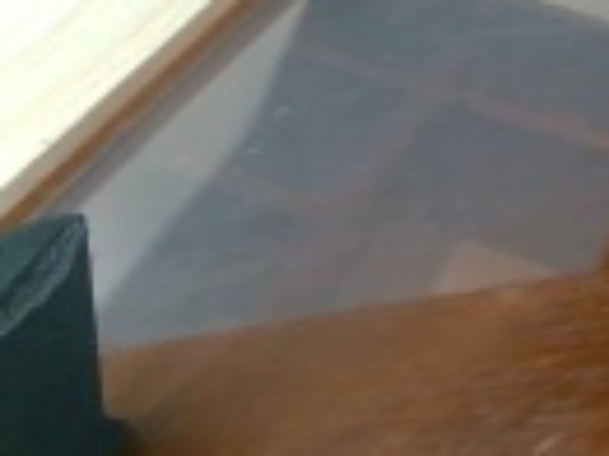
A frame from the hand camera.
1. what is distance between point (564, 328) and point (383, 90)
(Unit: m)
0.142 m
2. Work out which of point (383, 90) and point (165, 127) is closer to the camera.
point (383, 90)
3. Could you estimate how far point (564, 328) is from the camera? (Unit: m)
0.078 m
4. Which sits in front relative to the camera, point (127, 137) or point (62, 425)?
point (62, 425)
5. What depth does the camera see point (564, 300) at? (Unit: m)
0.081 m
6. In this picture, how far from the camera is point (378, 109)? (Unit: m)
0.208 m
7. How far from point (127, 137) is point (378, 109)? (Unit: m)
0.090 m
8. Point (62, 425) to point (564, 300), how far? (Unit: m)
0.043 m
